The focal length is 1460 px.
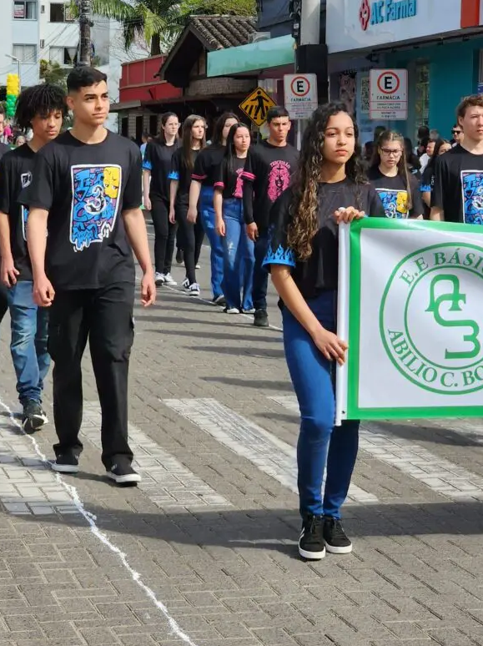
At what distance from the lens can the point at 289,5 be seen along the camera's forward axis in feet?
120

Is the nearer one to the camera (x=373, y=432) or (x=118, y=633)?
(x=118, y=633)

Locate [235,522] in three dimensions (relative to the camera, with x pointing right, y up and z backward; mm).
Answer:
(-27, -918, -6741)

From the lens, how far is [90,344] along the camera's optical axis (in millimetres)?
7415

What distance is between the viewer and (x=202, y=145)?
17.7 meters

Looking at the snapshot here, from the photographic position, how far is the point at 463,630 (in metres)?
5.21

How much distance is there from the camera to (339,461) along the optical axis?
6.12 metres

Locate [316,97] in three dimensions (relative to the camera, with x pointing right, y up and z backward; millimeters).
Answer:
(1253, 3764, -24218)

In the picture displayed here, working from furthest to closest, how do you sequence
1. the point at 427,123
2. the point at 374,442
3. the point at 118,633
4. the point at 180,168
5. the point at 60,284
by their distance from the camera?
the point at 427,123
the point at 180,168
the point at 374,442
the point at 60,284
the point at 118,633

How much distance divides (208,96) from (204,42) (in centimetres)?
154

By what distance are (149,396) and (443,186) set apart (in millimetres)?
2617

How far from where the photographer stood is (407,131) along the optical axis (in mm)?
29580

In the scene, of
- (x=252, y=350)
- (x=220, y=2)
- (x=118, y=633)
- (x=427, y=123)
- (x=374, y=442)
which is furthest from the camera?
(x=220, y=2)

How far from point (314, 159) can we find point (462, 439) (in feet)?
11.2

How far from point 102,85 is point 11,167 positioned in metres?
1.57

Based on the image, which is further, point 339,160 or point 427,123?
point 427,123

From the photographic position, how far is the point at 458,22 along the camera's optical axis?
23.5m

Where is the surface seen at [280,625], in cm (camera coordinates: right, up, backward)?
(14, -108, -521)

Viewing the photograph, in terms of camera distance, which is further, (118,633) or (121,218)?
(121,218)

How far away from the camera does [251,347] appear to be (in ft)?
42.1

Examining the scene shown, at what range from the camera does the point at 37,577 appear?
225 inches

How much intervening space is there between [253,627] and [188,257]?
1271cm

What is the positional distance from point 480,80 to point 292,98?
368 centimetres
